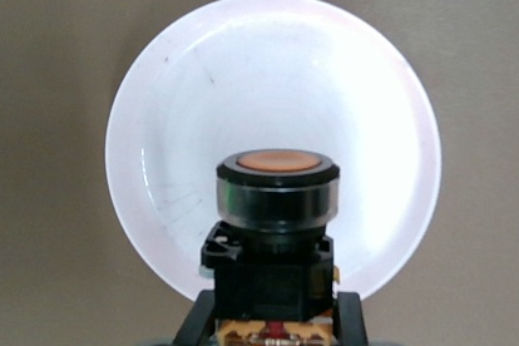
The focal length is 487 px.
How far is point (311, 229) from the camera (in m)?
0.128
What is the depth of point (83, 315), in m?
0.302
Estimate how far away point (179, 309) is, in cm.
29.9
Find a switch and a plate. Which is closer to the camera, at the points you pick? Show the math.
Switch: pixel (278, 206), depth ≈ 12.3 cm
Plate: pixel (274, 81), depth ≈ 27.1 cm
Comparison: 12.3 < 27.1
Answer: switch
